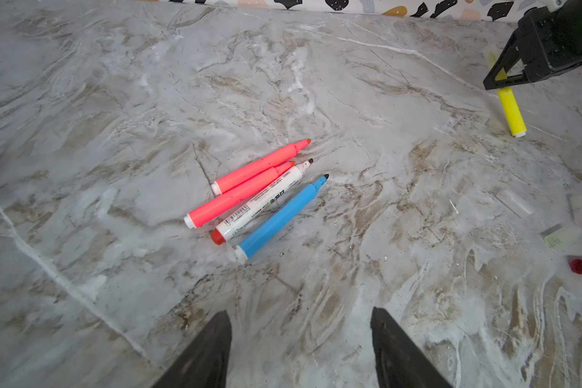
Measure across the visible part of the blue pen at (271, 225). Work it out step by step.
Physical size ≈ 12.0 cm
Opposite edges: (236, 257), (328, 176)
Apparent size = sqrt((328 - 236)^2 + (257 - 176)^2) = 123 px
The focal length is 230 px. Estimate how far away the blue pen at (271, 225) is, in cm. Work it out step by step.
Distance = focal length * physical size / apparent size = 230 * 12.0 / 123 = 22.4 cm
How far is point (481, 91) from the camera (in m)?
0.38
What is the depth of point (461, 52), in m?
0.43
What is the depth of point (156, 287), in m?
0.19
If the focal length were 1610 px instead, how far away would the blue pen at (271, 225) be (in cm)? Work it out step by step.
Distance = focal length * physical size / apparent size = 1610 * 12.0 / 123 = 157.1 cm
